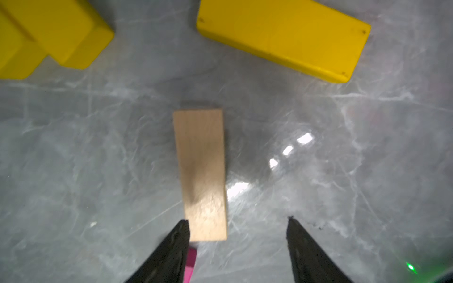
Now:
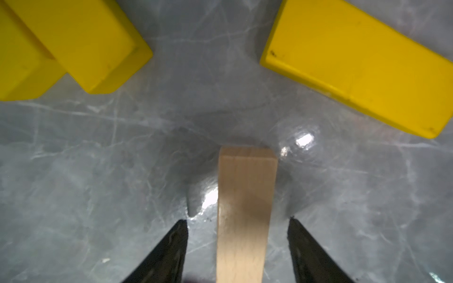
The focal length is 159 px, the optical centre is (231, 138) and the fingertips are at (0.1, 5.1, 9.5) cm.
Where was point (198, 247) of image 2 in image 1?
[172, 206]
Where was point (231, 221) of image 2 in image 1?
[191, 170]
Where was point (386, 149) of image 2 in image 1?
[322, 100]
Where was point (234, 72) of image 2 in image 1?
[182, 43]
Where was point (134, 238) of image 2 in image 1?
[116, 201]
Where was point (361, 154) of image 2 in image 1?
[301, 107]
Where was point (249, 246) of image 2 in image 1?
[210, 192]
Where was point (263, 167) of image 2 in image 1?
[210, 118]
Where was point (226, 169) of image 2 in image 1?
[179, 123]
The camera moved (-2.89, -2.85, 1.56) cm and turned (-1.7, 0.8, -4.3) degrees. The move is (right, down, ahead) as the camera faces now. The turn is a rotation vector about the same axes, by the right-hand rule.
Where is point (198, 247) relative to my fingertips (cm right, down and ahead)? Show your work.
Match in image 1: (172, 206)
Lens distortion: small
Corrected for the turn = (172, 206) rotated by (1.7, -0.8, 4.3) degrees = (165, 196)
Disparity in y = 196 - 247 = -51 px
Pixels from centre = 196 - 138 = 58 px
Depth = (focal length * move down - pixels from centre * move ahead) / disparity = (159 * (-2.85) - 58 * 1.56) / (-51) = (-453.15 - 90.48) / (-51) = -543.63 / (-51) = 10.7 cm
Right of the camera ≈ -2.2 cm
Down from the camera ≈ 6.9 cm
Offset = (right, down, depth) - fingertips = (-2.2, 6.9, 10.7) - (0.1, 5.1, 9.5) = (-2.3, 1.8, 1.2) cm
Would the fingertips close on that exact spot? no
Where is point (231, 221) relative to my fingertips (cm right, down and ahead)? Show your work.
Match in image 1: (191, 170)
Lens distortion: small
Corrected for the turn = (191, 170) rotated by (1.7, -0.8, 4.3) degrees = (187, 162)
Disparity in y = 162 - 221 = -59 px
Pixels from centre = 162 - 138 = 24 px
Depth = (focal length * move down - pixels from centre * move ahead) / disparity = (159 * (-2.85) - 24 * 1.56) / (-59) = (-453.15 - 37.44) / (-59) = -490.59 / (-59) = 8.3 cm
Right of the camera ≈ 0.0 cm
Down from the camera ≈ 4.1 cm
Offset = (right, down, depth) - fingertips = (0.0, 4.1, 8.3) - (0.1, 5.1, 9.5) = (-0.1, -1.0, -1.2) cm
Would the fingertips close on that exact spot? maybe
